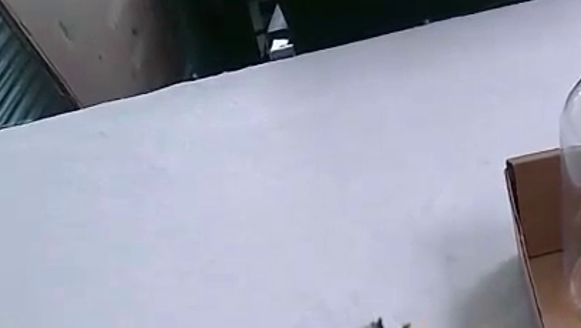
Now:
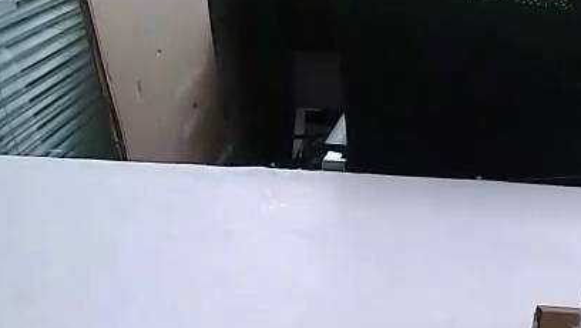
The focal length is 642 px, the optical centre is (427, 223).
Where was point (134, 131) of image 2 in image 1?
[77, 80]
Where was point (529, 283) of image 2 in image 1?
[507, 128]
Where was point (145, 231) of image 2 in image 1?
[75, 192]
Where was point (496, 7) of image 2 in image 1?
out of view
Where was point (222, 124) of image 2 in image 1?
[172, 44]
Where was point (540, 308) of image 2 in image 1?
[510, 162]
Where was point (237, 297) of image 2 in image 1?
[187, 238]
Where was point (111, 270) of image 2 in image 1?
[48, 246]
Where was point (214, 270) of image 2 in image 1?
[157, 214]
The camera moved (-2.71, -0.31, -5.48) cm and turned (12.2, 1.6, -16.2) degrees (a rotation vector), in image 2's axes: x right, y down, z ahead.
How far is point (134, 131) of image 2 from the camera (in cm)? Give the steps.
Same point in image 1: (77, 80)
Lens distortion: small
Without the rotation = (77, 80) rotated by (-12.2, -1.6, 16.2) degrees = (102, 125)
Shift in x = 102 - 134 = -32 px
Pixels from centre = 102 - 427 = -325 px
Depth = (focal length · move right - pixels from centre · move ahead) / shift = (642 · (-2.71) - (-325) · (-5.48)) / (-32) = (-1739.82 - 1781) / (-32) = -3520.82 / (-32) = 110.0 cm
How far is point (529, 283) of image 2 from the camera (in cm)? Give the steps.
Same point in image 1: (507, 128)
Lens distortion: small
Without the rotation = (507, 128) rotated by (-12.2, -1.6, 16.2) degrees = (493, 287)
Shift in x = 493 - 529 = -36 px
Pixels from centre = 493 - 427 = 66 px
Depth = (focal length · move right - pixels from centre · move ahead) / shift = (642 · (-2.71) - 66 · (-5.48)) / (-36) = (-1739.82 - (-361.68)) / (-36) = -1378.14 / (-36) = 38.3 cm
